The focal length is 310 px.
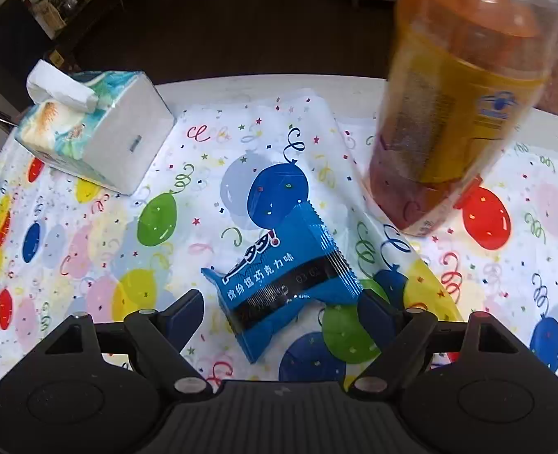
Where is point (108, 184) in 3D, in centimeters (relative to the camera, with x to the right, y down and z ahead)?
(-13.9, -3.4, 22.2)

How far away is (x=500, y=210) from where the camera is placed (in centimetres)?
17.9

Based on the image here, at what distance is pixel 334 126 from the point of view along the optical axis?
0.669 ft

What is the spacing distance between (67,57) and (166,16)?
2.534 ft

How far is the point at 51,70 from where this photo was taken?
6.73 inches

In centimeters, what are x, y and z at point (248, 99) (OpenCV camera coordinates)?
(-2.7, -11.2, 25.3)

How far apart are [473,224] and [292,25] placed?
5.058ft

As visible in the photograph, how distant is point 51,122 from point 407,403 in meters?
0.289

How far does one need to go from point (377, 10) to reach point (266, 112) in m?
1.574

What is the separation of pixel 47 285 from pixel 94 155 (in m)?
0.144

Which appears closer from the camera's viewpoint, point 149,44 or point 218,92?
point 218,92

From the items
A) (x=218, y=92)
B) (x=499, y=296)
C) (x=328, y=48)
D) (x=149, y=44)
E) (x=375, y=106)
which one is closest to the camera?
(x=499, y=296)

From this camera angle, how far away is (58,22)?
1.430 meters

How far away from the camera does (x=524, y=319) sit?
0.494 ft

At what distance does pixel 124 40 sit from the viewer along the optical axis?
5.422 feet

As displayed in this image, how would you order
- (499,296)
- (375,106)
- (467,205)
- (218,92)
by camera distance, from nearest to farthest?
(499,296), (467,205), (375,106), (218,92)

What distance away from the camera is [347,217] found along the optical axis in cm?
19.2

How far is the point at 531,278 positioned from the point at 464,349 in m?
0.158

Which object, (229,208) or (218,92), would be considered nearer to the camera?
(229,208)

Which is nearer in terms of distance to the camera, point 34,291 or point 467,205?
point 467,205

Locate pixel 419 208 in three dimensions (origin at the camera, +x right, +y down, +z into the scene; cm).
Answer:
(7.5, -0.9, 15.2)

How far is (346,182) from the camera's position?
0.620ft

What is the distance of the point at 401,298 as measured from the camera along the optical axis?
0.165 meters
